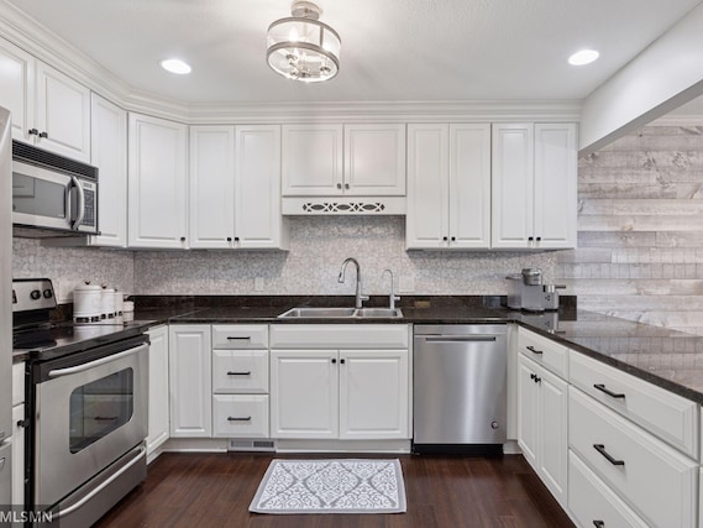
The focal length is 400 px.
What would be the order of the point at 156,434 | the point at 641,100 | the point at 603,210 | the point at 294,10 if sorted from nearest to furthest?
the point at 294,10 < the point at 641,100 < the point at 156,434 < the point at 603,210

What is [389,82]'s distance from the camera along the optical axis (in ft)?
8.57

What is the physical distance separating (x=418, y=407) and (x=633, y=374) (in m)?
1.49

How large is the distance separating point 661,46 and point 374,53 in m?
1.48

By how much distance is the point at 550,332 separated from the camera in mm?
2061

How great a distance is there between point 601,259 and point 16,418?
360 centimetres

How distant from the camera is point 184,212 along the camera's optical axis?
3010 millimetres

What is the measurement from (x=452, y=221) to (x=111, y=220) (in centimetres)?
232

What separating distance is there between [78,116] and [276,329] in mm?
1709

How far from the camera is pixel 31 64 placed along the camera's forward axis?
6.87 feet

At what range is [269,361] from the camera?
266cm

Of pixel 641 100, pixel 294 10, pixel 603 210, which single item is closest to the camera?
pixel 294 10

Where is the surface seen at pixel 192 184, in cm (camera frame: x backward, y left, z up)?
(-303, 118, 59)

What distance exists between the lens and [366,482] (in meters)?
2.28

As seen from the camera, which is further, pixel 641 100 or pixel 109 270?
pixel 109 270

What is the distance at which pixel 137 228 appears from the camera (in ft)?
9.35

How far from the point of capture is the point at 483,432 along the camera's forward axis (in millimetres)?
2588

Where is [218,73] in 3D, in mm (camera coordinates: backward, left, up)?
(-2548, 831, 1191)

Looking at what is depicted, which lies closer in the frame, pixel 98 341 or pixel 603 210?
pixel 98 341

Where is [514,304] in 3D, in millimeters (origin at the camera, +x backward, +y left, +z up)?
(-3002, -1245, -310)

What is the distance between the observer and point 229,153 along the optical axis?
3.02 meters

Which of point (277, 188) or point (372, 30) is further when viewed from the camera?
point (277, 188)

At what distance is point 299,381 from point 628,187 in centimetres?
287
